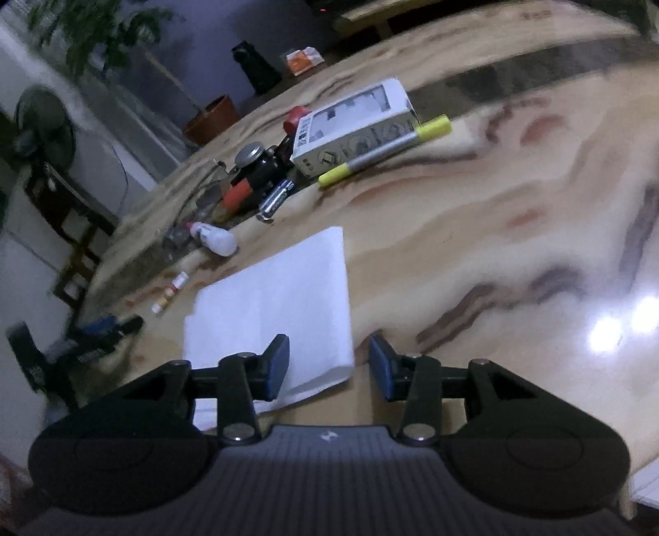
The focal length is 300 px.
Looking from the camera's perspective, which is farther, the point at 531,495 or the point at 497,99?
the point at 497,99

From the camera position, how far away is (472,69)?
0.930ft

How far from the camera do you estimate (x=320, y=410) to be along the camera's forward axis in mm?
166

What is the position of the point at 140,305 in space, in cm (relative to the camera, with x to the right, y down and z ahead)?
(-26.2, 5.1, 36.7)

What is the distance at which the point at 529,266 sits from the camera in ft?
0.484

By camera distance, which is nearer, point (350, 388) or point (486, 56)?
point (350, 388)

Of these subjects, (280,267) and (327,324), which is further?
(280,267)

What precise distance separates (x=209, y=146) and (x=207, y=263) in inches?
16.08

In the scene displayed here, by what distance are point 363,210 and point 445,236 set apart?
74mm

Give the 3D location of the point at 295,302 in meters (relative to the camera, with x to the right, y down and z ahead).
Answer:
(-0.023, 0.022, 0.200)

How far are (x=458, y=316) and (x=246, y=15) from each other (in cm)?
152.5

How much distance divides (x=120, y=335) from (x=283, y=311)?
23.5 cm

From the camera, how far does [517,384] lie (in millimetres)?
70

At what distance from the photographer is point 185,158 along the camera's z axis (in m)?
1.220

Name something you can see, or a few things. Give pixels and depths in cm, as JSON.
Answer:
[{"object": "box", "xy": [354, 128], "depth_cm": 25.9}]

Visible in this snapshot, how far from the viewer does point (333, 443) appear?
5.3 centimetres

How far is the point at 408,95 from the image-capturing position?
311mm

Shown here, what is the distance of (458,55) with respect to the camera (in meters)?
0.318
